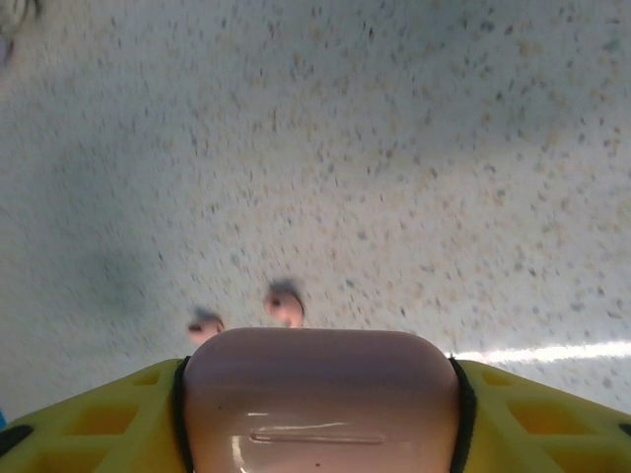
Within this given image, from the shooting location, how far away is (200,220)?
0.760 ft

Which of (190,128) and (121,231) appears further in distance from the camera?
(121,231)

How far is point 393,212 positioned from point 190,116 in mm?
125

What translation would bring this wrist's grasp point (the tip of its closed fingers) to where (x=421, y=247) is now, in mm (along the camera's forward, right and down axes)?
(82, 46, -31)

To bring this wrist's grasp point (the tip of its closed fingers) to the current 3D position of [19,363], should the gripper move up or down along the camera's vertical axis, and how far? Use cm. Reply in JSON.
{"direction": "down", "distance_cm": 9.8}

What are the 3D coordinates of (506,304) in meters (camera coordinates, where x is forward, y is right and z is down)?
(0.164, 0.081, 0.028)

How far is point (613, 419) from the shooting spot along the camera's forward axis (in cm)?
6.2

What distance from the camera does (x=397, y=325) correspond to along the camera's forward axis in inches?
7.52

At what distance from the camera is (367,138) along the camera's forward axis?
0.172 metres

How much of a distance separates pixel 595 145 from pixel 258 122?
14.4cm

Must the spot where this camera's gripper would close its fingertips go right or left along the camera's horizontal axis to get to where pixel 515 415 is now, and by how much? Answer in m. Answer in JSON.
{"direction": "right", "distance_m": 0.033}

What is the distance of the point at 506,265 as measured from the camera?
0.160 metres

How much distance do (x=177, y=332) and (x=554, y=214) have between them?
0.238 m

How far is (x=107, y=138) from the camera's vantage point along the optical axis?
0.249 metres

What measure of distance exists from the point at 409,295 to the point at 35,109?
0.954 ft

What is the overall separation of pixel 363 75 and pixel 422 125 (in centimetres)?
3.4

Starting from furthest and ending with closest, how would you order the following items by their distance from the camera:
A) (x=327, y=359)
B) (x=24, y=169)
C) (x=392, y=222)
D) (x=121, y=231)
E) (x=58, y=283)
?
(x=58, y=283)
(x=24, y=169)
(x=121, y=231)
(x=392, y=222)
(x=327, y=359)

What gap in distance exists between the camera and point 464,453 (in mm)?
76

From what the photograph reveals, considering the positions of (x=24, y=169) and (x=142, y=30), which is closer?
(x=142, y=30)

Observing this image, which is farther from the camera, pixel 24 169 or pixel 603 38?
pixel 24 169

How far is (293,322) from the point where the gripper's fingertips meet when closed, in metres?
0.120

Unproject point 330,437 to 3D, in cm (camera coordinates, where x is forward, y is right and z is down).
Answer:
(7.0, 0.3, 3.6)

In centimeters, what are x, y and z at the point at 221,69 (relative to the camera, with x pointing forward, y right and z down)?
(19.6, -4.9, -8.8)

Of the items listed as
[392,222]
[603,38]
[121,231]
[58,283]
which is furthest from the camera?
[58,283]

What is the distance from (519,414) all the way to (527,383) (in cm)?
1.1

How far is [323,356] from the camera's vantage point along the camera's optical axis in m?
0.073

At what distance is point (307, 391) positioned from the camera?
0.069 m
